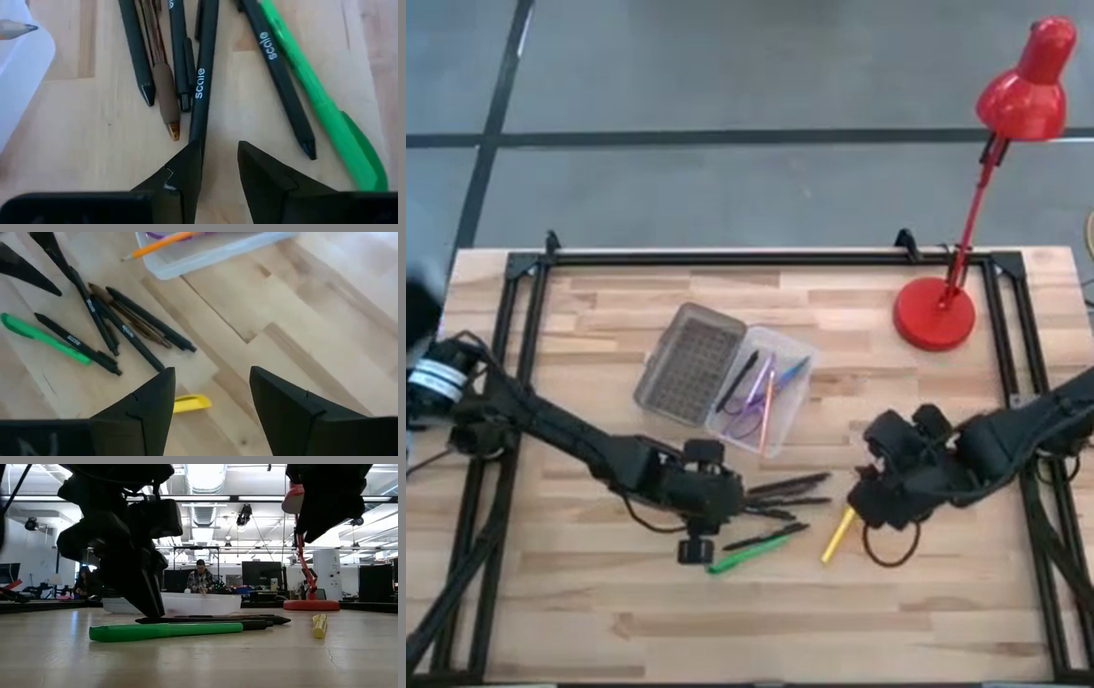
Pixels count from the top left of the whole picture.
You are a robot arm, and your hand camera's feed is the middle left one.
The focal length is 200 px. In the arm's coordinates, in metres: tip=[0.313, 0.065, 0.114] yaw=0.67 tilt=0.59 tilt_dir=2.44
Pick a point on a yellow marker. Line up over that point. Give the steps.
Yellow marker: at (190, 402)
Going straight down, the gripper lands at: (222, 383)
Gap right in the image ~ -0.035 m
Gap up in the image ~ -0.020 m
Image right, in the arm's axes = (cos(yaw), sin(yaw)) = (cos(0.67), sin(0.67)) = (0.784, 0.621)
Image up, in the arm's axes = (-sin(yaw), cos(yaw)) = (-0.621, 0.784)
Move = gap right * image right + gap up * image up = -0.035 * (0.784, 0.621) + (-0.020) * (-0.621, 0.784) = (-0.015, -0.037) m
Target = tip + move = (0.313, 0.065) + (-0.015, -0.037) = (0.298, 0.028) m
Length of the move = sqrt((-0.015)**2 + (-0.037)**2) = 0.040 m
Lined up before the move (within 0.02 m)? 0.040 >= 0.02, so no
